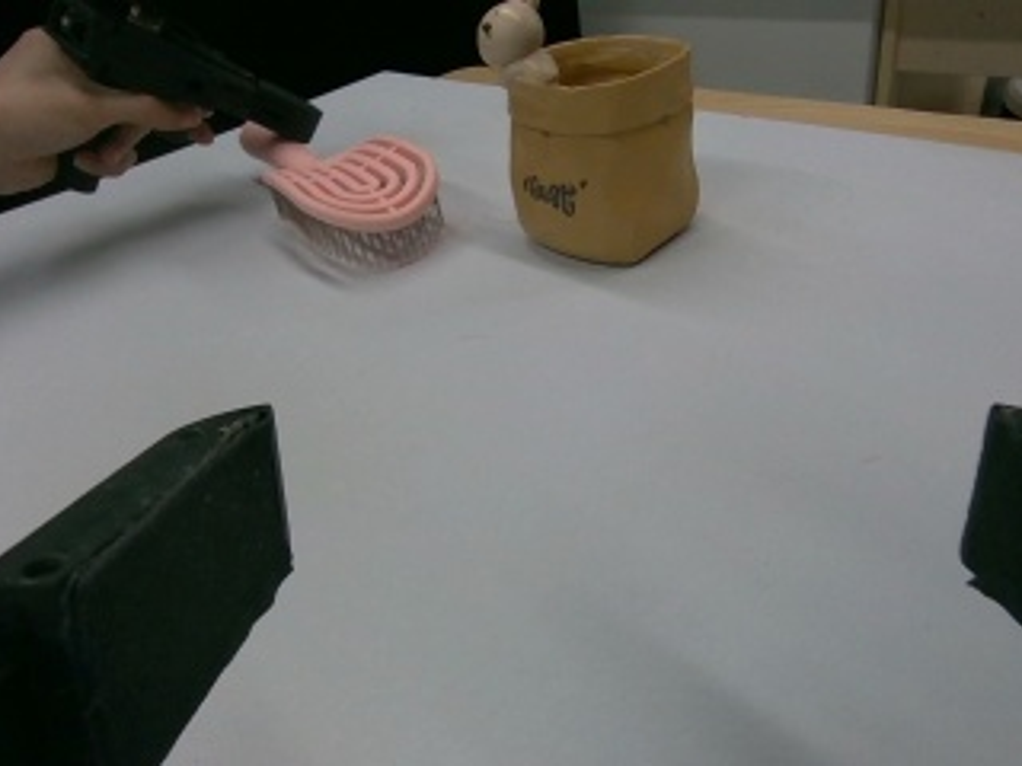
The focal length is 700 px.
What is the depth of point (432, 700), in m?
0.159
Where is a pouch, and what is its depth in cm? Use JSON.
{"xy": [605, 157], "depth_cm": 27.0}
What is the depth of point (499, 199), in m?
0.383
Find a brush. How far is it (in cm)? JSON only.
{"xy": [365, 183], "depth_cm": 34.1}
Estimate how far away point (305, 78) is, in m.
1.365
